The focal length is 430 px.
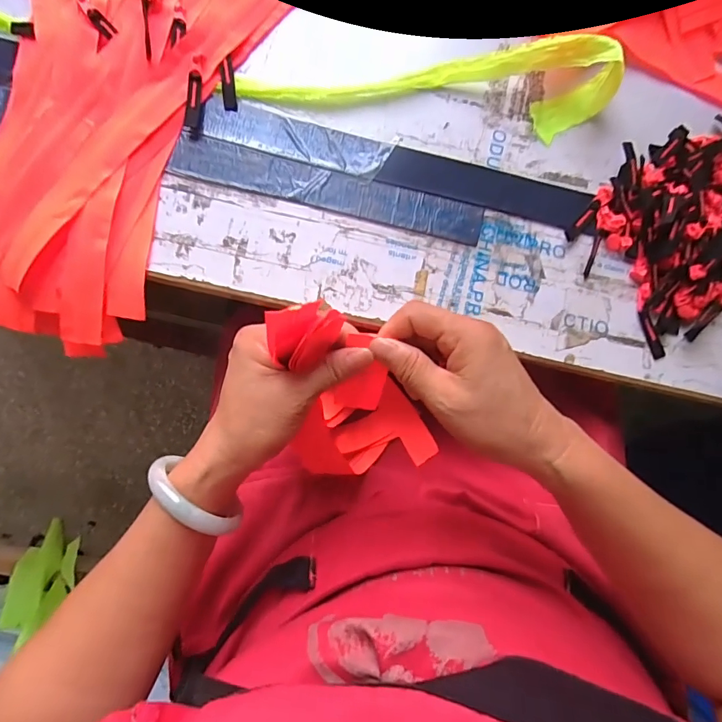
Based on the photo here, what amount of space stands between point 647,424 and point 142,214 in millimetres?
942

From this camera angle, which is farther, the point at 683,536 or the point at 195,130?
the point at 195,130

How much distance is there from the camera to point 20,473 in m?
1.03

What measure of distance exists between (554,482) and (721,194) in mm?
350

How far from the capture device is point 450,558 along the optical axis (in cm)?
32.2

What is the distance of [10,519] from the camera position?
39.99 inches

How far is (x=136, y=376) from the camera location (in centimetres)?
105.5

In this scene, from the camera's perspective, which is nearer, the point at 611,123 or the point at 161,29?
the point at 161,29

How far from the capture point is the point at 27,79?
35.9cm

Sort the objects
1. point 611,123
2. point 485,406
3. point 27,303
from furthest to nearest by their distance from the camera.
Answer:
point 611,123
point 27,303
point 485,406

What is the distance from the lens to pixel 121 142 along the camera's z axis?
1.177 feet

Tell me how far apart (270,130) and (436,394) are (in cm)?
28.7

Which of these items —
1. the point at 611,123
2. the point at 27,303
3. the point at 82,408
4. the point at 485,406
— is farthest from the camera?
the point at 82,408

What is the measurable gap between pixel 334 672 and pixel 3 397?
1.19 metres

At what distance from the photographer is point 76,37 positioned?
353mm

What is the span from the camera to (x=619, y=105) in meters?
0.41

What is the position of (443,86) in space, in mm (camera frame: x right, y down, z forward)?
(77, -254, 402)

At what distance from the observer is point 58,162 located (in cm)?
34.9

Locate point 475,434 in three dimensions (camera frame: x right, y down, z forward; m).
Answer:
(0.067, 0.043, 0.253)

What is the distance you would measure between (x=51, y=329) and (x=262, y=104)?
26.9 centimetres

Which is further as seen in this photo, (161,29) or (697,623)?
(161,29)

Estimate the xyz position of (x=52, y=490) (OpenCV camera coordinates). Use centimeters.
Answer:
(-72.3, 30.3, 102.0)

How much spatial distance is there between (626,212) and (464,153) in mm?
157
